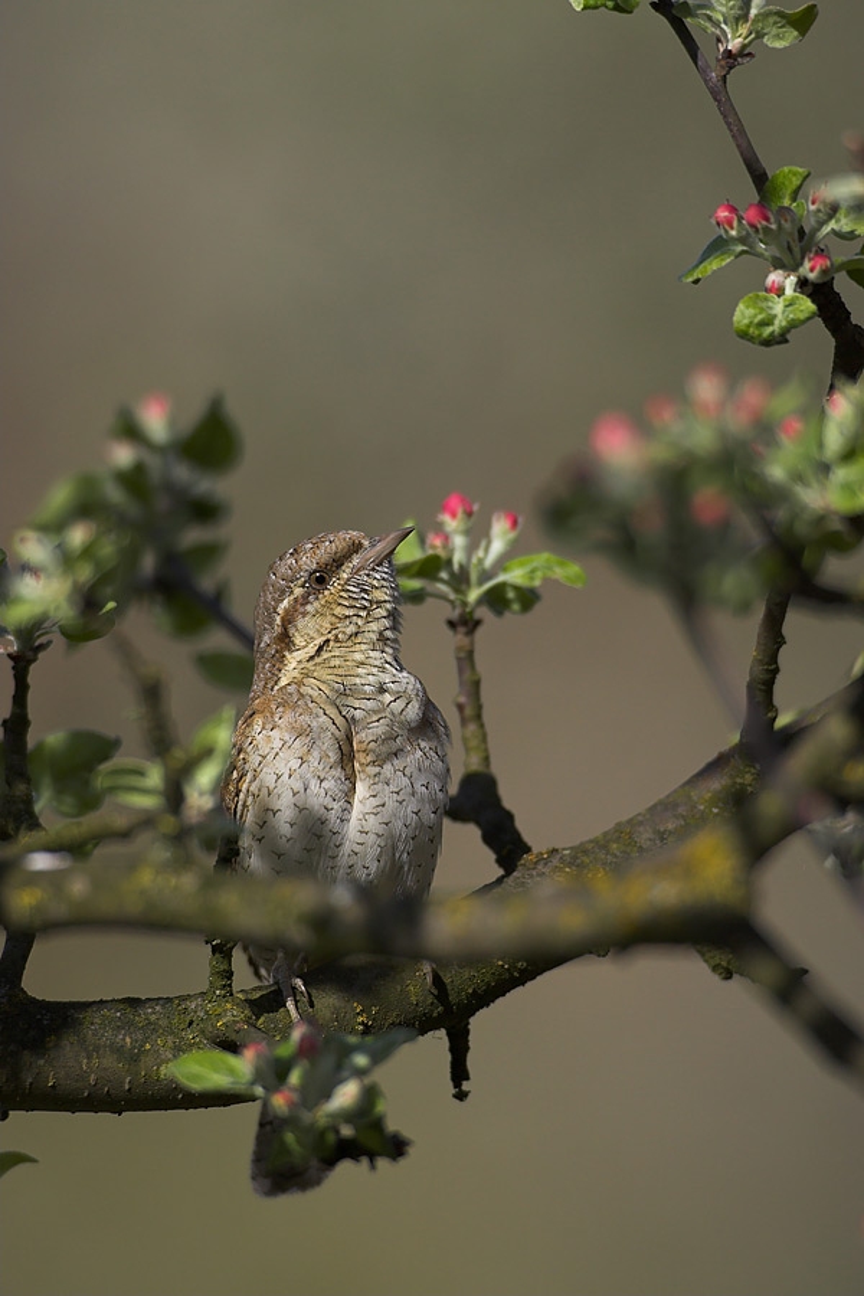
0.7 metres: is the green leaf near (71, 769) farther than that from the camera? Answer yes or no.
No
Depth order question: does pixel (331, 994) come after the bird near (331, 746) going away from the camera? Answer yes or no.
No
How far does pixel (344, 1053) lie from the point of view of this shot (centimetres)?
35 centimetres
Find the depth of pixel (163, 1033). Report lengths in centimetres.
42 centimetres
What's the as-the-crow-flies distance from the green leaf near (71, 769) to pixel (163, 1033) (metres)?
0.06 metres
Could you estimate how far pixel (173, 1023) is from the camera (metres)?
0.42 metres
